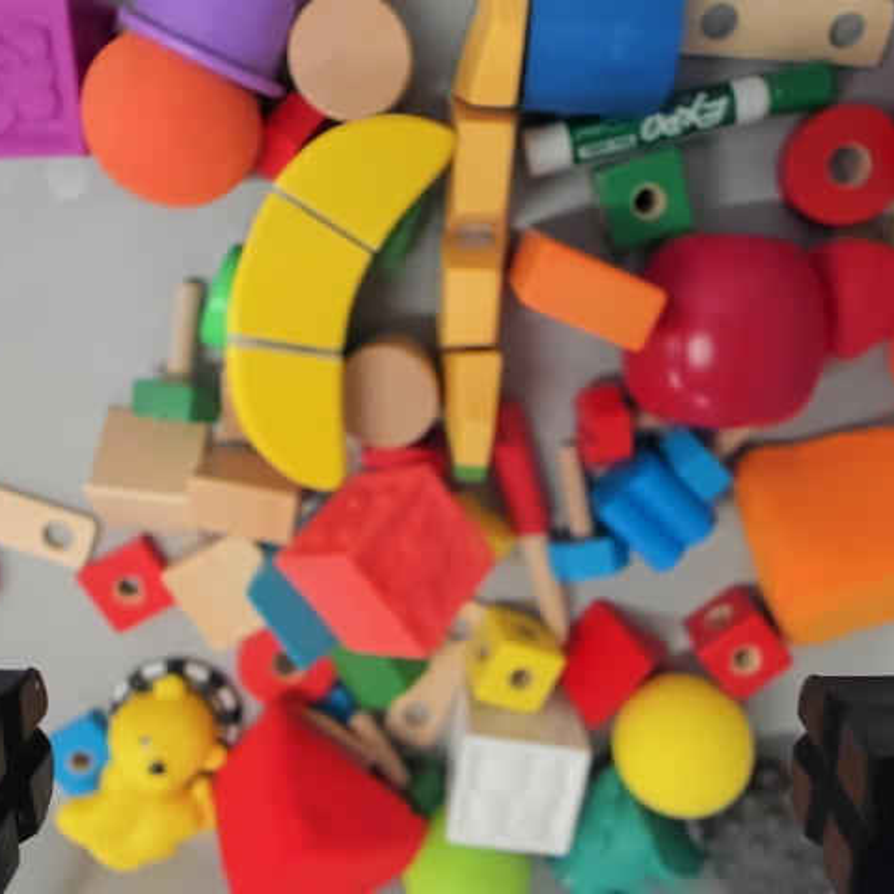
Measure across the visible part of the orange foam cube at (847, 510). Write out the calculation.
Real span ~ 9.0 cm
Endpoints: (827, 436), (879, 624)
Span in the image = sqrt((879 - 827)**2 + (624 - 436)**2) = 195 px
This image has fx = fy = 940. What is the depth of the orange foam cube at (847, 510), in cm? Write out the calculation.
Distance from the camera = focal length * real span / span in the image = 940 * 9.0 / 195 = 43.4 cm
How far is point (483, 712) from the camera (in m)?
0.423
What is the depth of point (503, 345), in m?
0.409
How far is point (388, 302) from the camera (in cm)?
40.2
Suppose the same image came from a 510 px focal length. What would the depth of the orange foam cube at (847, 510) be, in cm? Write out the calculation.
Distance from the camera = focal length * real span / span in the image = 510 * 9.0 / 195 = 23.5 cm
